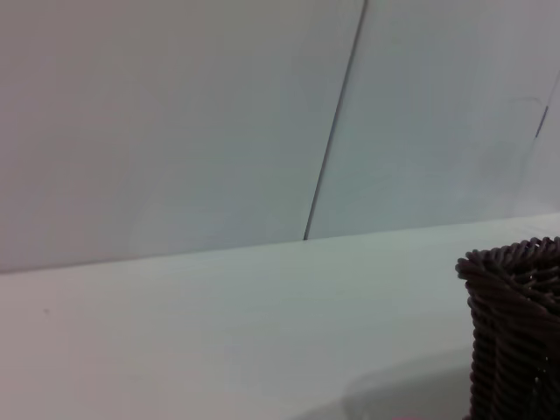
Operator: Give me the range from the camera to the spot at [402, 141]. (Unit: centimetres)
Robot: 57.5 centimetres
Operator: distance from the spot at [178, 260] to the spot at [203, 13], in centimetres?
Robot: 21.4 centimetres
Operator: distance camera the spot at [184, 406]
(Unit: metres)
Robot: 0.334 metres
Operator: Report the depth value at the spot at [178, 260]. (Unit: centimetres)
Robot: 48.5 centimetres
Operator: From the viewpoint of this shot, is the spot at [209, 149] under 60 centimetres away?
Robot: Yep
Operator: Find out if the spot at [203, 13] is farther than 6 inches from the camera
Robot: Yep
